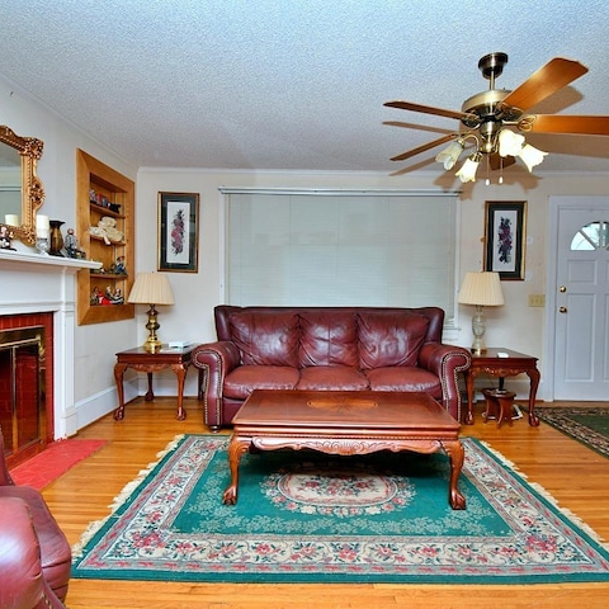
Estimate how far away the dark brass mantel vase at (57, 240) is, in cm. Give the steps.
Edges: (57, 219), (55, 256)
Real size ≈ 25.0 cm
Size in pixels = √((57 − 55)² + (256 − 219)²) = 37 px
Focal length ≈ 390 px
Distance from the camera = focal length × real size ÷ size in pixels = 390 × 25.0 ÷ 37 = 263.5 cm
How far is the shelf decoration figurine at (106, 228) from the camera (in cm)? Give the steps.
Edges: (88, 232), (122, 232)
Real size ≈ 30.3 cm
Size in pixels = 122 − 88 = 34 px
Distance from the camera = focal length × real size ÷ size in pixels = 390 × 30.3 ÷ 34 = 347.6 cm
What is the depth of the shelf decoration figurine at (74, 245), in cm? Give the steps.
Edges: (68, 228), (82, 258)
Real size ≈ 24.7 cm
Size in pixels = √((82 − 68)² + (258 − 228)²) = 33 px
Distance from the camera = focal length × real size ÷ size in pixels = 390 × 24.7 ÷ 33 = 291.9 cm
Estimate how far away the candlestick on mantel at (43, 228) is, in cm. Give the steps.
Edges: (42, 214), (42, 239)
Real size ≈ 15.8 cm
Size in pixels = 239 − 214 = 25 px
Distance from the camera = focal length × real size ÷ size in pixels = 390 × 15.8 ÷ 25 = 246.5 cm
